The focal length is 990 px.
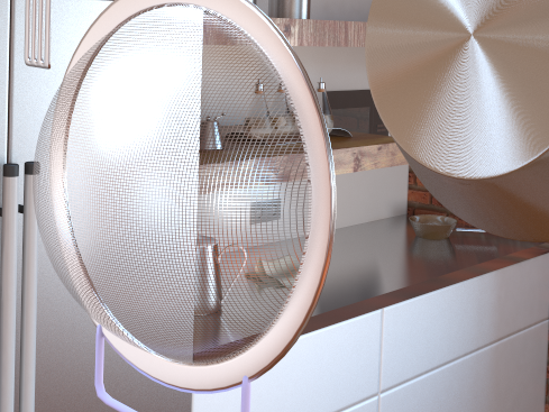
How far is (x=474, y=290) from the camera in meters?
3.56

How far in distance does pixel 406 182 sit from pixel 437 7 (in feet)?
13.2

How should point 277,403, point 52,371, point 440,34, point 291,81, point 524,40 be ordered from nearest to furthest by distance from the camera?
point 524,40 → point 440,34 → point 291,81 → point 52,371 → point 277,403

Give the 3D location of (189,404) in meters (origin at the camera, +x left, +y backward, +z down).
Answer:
(0.21, -2.54, 0.49)

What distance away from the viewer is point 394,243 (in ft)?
12.7

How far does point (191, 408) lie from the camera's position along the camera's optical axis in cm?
255

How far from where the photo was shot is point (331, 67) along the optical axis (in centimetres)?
391

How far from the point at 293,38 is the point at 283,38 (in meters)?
2.18

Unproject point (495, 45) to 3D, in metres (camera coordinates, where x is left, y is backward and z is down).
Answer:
(-0.10, -0.43, -0.07)

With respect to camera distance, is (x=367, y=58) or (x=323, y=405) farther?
(x=323, y=405)

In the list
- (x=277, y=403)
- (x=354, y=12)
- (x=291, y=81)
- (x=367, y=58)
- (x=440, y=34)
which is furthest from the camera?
(x=354, y=12)

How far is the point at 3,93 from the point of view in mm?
2005

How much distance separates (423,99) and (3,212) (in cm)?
165

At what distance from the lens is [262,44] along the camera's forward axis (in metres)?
0.59

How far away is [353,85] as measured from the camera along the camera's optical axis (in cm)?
404

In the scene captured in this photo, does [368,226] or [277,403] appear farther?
[368,226]

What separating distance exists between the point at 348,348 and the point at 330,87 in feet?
4.15

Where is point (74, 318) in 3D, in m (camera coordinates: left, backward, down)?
(0.44, -2.23, 0.24)

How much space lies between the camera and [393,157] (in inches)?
125

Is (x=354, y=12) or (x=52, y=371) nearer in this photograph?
(x=52, y=371)

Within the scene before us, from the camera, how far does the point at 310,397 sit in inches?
115

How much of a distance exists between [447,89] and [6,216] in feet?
5.46

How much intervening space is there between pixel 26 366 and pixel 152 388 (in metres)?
0.42
